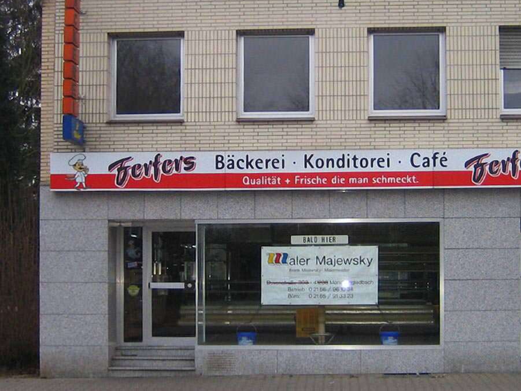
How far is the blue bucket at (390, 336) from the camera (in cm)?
1496.5
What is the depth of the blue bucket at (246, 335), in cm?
1510.9
